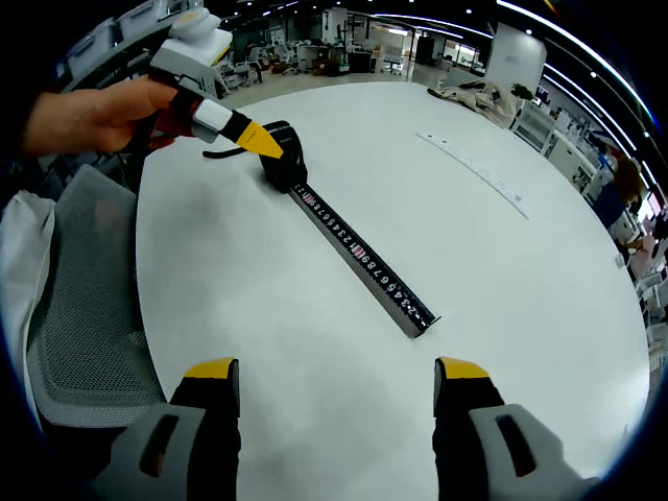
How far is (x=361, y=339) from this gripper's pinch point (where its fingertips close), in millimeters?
70

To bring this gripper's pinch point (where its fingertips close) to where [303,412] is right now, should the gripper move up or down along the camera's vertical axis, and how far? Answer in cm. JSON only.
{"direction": "down", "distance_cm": 7.1}

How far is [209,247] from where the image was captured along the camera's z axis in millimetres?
239

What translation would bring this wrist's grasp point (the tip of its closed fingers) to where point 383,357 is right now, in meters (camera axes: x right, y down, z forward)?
(0.037, 0.028, 0.058)

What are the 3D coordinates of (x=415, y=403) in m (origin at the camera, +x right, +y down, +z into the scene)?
(0.070, 0.131, 0.159)

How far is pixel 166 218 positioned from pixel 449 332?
1.351 ft

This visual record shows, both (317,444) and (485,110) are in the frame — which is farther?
(485,110)

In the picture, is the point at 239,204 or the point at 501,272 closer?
the point at 501,272

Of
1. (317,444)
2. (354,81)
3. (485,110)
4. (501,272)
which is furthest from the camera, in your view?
(354,81)

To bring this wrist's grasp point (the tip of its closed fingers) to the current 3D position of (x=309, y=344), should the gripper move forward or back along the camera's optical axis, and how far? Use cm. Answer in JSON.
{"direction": "forward", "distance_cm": 6.2}

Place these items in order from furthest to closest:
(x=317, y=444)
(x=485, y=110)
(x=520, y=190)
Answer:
(x=485, y=110)
(x=520, y=190)
(x=317, y=444)

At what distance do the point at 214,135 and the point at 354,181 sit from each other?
0.201 m

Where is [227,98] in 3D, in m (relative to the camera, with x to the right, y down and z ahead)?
(-1.905, -2.740, 2.698)

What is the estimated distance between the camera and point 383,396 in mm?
164

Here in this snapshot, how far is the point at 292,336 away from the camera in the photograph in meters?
0.191

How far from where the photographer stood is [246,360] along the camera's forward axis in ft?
0.576

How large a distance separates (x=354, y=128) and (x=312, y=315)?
0.388 metres

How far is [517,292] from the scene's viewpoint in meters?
0.218

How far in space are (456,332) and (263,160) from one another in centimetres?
32.7

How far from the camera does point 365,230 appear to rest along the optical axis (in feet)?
0.849

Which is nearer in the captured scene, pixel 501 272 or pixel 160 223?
pixel 501 272

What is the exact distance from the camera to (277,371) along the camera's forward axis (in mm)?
173

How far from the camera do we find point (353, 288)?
21.9 cm

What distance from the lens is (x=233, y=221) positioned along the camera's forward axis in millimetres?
261

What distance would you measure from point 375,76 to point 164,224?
5036 millimetres

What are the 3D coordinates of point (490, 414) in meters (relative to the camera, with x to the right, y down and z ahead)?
(0.046, 0.048, 0.042)

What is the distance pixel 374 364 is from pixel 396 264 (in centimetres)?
10.9
